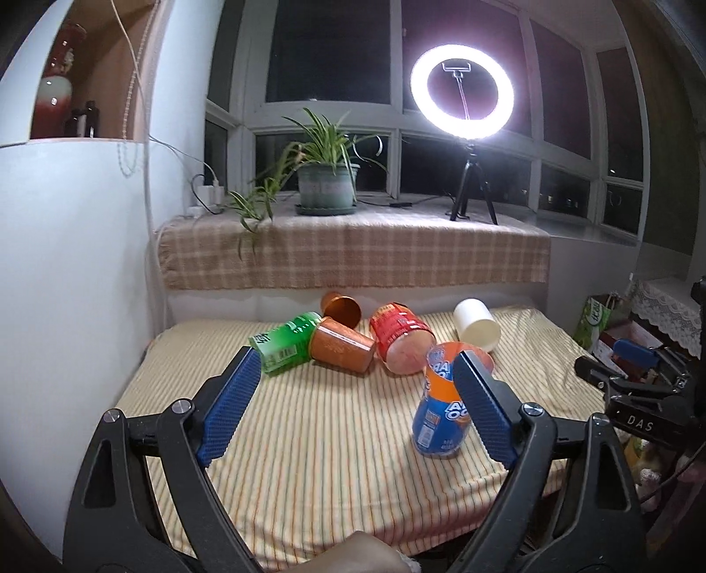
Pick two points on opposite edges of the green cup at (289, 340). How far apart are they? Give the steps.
Physical span ≈ 6.7 cm
Endpoints: (282, 324), (300, 364)
Apparent span = √((300 − 282)² + (364 − 324)²) = 44 px
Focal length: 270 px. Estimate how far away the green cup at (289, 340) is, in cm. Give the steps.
Depth = focal length × physical span ÷ apparent span = 270 × 6.7 ÷ 44 = 41.1 cm
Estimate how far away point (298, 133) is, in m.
1.099
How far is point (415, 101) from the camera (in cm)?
53.5
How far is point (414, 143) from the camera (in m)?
1.151
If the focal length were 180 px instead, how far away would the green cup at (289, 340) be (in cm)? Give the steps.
Depth = focal length × physical span ÷ apparent span = 180 × 6.7 ÷ 44 = 27.4 cm
